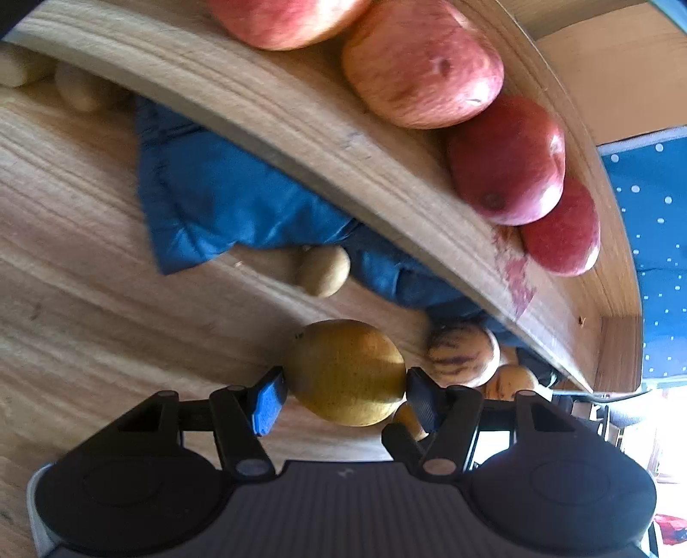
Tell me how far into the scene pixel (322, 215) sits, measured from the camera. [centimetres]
14 centimetres
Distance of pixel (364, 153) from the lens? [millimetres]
123 millimetres
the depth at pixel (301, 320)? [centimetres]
18 centimetres
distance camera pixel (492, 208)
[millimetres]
137 millimetres
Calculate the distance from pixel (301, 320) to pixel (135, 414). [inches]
4 inches
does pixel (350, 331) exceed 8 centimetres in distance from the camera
Yep
